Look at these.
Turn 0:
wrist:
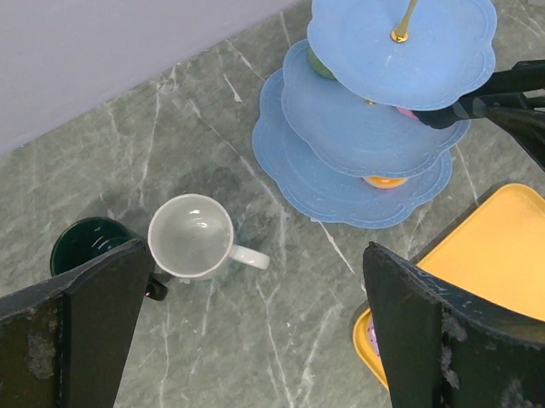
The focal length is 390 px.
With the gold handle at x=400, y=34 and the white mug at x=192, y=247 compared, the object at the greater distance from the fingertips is the white mug.
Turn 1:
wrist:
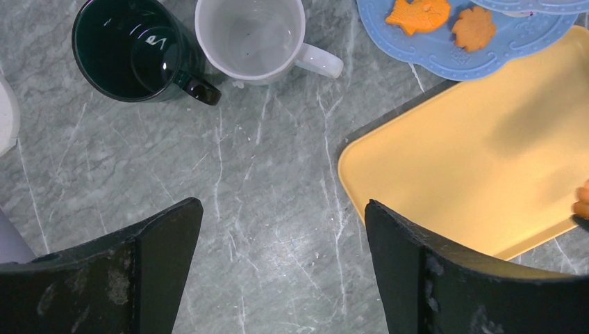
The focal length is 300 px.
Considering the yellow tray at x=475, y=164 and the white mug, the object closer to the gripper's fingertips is the white mug.
